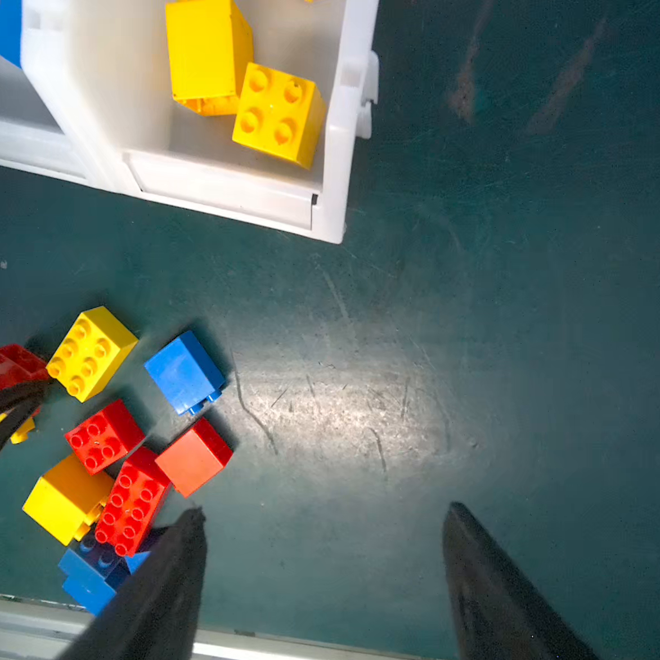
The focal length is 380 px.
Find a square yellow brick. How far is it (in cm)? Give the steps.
Location: (63, 504)
Opposite edges: (44, 475), (97, 519)
Size in pixels = √((97 − 44)² + (519 − 475)²) = 69 px
Real size ≈ 4.3 cm
Distance from the camera = focal length × real size ÷ size in pixels = 380 × 4.3 ÷ 69 = 23.7 cm
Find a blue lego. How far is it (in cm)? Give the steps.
Location: (184, 371)
Opposite edges: (165, 346), (205, 402)
Size in pixels = √((205 − 165)² + (402 − 346)²) = 69 px
Real size ≈ 4.0 cm
Distance from the camera = focal length × real size ÷ size in pixels = 380 × 4.0 ÷ 69 = 22.0 cm
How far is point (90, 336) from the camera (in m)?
0.235
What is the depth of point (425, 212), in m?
0.207
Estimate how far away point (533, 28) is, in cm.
18.3
